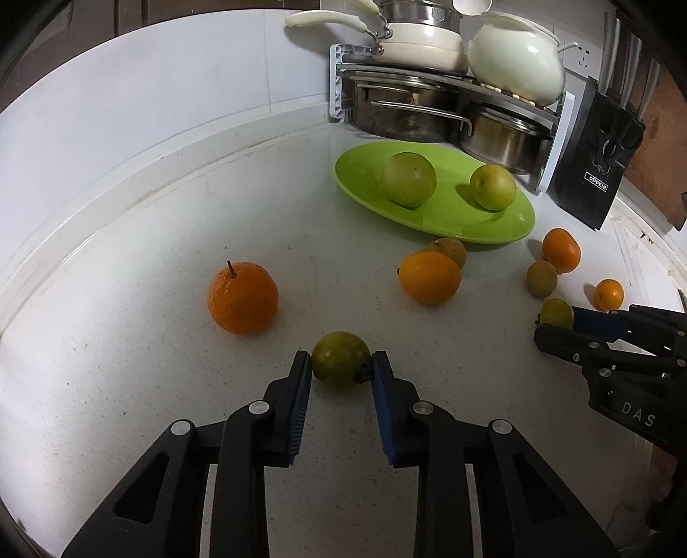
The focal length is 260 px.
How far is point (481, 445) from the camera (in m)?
0.06
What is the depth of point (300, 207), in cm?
23.3
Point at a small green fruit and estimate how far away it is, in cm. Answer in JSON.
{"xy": [340, 359], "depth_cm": 11.1}
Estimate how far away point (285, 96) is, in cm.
36.0
